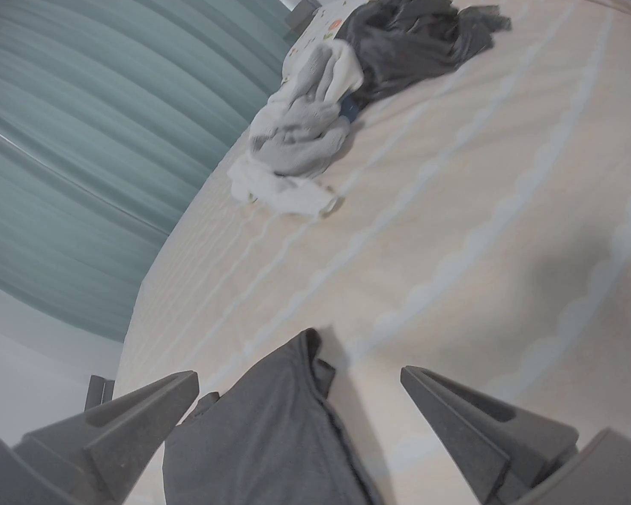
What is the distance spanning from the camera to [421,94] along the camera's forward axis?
235mm

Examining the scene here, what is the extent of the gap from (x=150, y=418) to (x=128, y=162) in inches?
65.79

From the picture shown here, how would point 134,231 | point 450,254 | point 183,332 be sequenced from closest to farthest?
point 450,254, point 183,332, point 134,231

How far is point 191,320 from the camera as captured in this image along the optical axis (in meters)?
0.376

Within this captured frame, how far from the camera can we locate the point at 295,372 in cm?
16.1

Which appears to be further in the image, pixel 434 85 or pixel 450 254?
pixel 434 85

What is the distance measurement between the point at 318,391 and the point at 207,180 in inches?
45.82

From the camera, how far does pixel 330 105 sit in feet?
0.803

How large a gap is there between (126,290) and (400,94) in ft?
7.481

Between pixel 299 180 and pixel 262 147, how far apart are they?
3.16 inches

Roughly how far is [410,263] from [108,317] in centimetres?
264.8

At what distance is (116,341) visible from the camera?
1.785 meters

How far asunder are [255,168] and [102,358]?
271.8 cm

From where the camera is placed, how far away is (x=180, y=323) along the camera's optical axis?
0.411m

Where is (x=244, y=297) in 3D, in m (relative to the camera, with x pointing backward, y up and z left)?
(-0.286, -0.060, 0.095)

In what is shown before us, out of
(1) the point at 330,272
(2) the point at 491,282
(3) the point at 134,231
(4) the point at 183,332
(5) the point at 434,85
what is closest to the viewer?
(2) the point at 491,282

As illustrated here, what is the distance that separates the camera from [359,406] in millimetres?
131

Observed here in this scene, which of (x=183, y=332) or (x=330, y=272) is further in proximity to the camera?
(x=183, y=332)

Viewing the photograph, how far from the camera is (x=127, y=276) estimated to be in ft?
4.902

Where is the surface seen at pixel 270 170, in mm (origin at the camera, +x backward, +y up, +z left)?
(-308, 119, 64)

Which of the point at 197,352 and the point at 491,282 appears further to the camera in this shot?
the point at 197,352

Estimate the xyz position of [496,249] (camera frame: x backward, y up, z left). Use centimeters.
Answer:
(-12.1, 0.3, -11.6)

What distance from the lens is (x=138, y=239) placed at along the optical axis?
4.527ft
